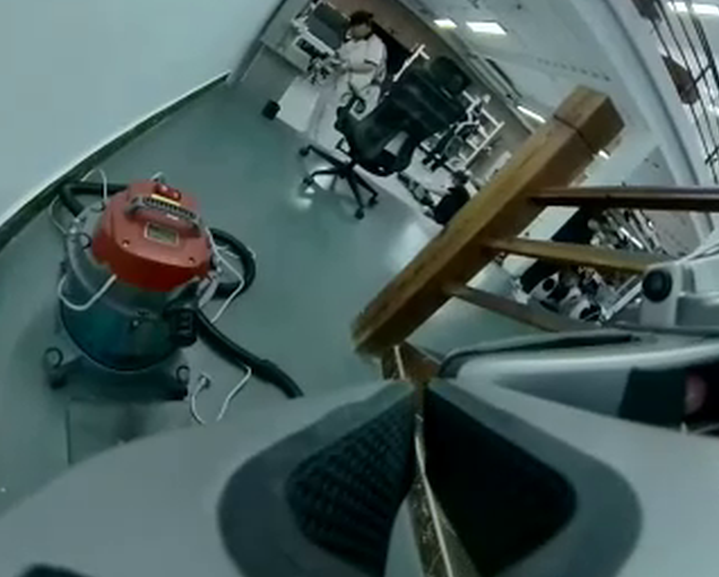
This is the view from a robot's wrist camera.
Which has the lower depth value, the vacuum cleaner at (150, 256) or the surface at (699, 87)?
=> The vacuum cleaner at (150, 256) is nearer.
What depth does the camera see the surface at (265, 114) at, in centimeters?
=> 239 cm or so.
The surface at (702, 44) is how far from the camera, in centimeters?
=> Close to 199 cm.
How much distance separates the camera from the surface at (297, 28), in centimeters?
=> Roughly 212 cm.
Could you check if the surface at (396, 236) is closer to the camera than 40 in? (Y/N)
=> N
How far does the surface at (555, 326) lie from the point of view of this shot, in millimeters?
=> Somewhere near 774 mm.
